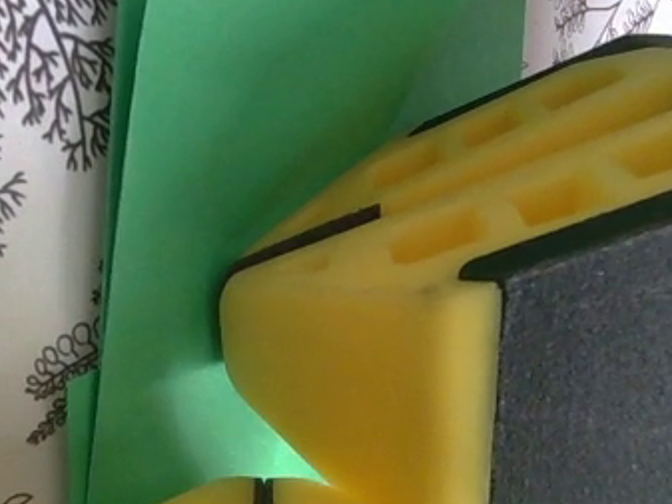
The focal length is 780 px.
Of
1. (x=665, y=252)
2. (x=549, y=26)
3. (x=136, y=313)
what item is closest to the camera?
(x=665, y=252)

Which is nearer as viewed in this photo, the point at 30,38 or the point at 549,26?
the point at 30,38

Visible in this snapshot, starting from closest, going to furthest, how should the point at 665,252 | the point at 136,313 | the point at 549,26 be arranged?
the point at 665,252, the point at 136,313, the point at 549,26

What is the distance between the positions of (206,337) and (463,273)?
38 millimetres

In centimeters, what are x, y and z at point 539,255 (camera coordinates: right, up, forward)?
(1.7, 0.0, 6.7)

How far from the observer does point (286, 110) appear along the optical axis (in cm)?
9.2

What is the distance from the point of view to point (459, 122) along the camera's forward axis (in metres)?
0.110

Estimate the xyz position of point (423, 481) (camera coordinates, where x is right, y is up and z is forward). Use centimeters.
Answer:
(0.8, -2.2, 7.6)

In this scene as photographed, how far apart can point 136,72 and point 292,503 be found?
0.048 m

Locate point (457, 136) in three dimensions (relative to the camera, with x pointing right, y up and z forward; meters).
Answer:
(0.016, 0.016, 0.107)

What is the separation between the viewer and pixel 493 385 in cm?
7.0

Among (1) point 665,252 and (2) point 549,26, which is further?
(2) point 549,26

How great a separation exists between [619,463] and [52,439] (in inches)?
2.24

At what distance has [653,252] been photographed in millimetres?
65

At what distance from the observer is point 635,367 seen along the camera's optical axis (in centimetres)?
6.8

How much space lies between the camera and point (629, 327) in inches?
2.65

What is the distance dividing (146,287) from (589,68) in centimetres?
6.4

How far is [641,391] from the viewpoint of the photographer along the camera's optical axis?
6.9cm

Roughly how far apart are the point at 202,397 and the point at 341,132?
3.9 centimetres

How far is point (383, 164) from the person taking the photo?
108 mm

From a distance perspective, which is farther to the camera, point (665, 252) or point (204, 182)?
point (204, 182)

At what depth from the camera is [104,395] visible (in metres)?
0.085
